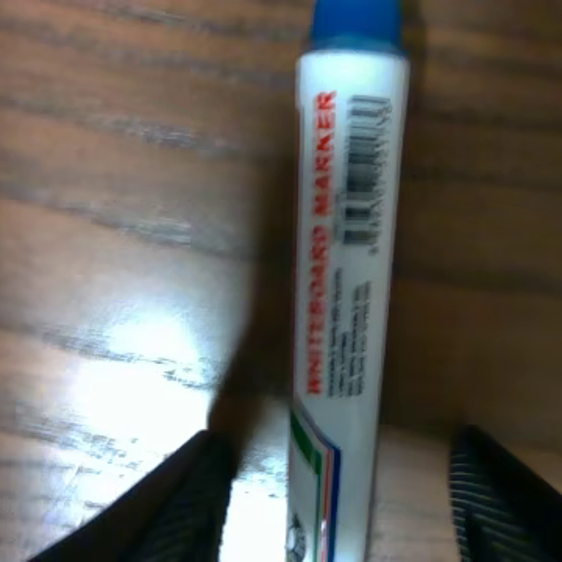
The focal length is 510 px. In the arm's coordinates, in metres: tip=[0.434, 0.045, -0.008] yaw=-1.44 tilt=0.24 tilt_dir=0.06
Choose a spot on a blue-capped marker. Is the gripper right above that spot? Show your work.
Blue-capped marker: at (352, 63)
Where the gripper would land: (334, 464)
Error right in the picture ≈ 0.002 m
Error up in the picture ≈ 0.067 m
Picture right, in the arm's axes = (cos(yaw), sin(yaw)) = (cos(-1.44), sin(-1.44)) = (0.130, -0.991)
Picture up, in the arm's axes = (-sin(yaw), cos(yaw)) = (0.991, 0.130)
Move = error right × picture right + error up × picture up = 0.002 × (0.130, -0.991) + 0.067 × (0.991, 0.130) = (0.067, 0.007) m
New position = tip + move = (0.434, 0.045) + (0.067, 0.007) = (0.501, 0.052) m
Length of the move = √(0.067² + 0.007²) = 0.067 m
Lined up (within 0.02 m)? 0.067 ≥ 0.02, so no
